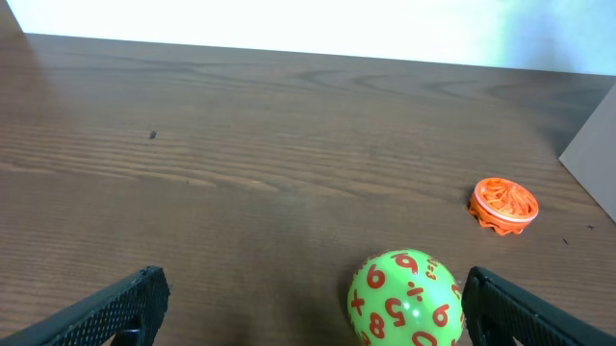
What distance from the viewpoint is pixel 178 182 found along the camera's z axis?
29.9 centimetres

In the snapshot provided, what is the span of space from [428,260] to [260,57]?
0.457 meters

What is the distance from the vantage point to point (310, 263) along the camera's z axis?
241 mm

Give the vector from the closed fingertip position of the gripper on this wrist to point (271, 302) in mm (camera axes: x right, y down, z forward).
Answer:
(-26, 56, 121)

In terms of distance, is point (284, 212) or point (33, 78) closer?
point (284, 212)

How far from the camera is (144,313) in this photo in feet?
0.281

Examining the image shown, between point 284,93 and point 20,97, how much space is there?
339mm

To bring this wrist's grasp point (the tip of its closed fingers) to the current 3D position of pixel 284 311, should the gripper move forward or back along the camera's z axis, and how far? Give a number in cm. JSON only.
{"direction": "forward", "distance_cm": 11.6}

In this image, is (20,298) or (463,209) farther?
(463,209)

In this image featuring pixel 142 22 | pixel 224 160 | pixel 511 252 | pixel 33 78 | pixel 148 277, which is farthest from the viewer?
pixel 142 22

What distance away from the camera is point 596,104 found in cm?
46.6

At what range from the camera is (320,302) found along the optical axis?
0.218 metres

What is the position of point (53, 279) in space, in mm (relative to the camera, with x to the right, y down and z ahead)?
(-183, 75, 220)

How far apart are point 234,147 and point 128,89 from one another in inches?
8.09

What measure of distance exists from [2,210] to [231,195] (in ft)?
0.626

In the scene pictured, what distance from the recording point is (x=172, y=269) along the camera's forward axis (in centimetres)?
23.1

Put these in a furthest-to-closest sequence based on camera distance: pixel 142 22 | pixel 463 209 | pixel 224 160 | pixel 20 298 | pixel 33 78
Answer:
pixel 142 22
pixel 33 78
pixel 224 160
pixel 463 209
pixel 20 298

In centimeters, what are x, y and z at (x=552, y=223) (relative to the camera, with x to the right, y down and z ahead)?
(22.2, 4.6, 28.4)

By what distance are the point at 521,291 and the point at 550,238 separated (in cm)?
25.0

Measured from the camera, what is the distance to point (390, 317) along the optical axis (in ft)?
0.515

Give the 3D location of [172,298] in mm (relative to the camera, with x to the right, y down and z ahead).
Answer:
(-95, 86, 214)

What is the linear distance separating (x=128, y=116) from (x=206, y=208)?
0.632ft

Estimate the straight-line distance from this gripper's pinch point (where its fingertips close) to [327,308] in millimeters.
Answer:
134

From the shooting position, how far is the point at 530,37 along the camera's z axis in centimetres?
51.6

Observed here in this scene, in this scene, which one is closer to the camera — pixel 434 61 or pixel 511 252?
pixel 511 252

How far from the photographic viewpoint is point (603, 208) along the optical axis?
0.982 ft

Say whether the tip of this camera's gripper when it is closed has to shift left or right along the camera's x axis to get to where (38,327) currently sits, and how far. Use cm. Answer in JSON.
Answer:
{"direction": "left", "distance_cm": 5.2}
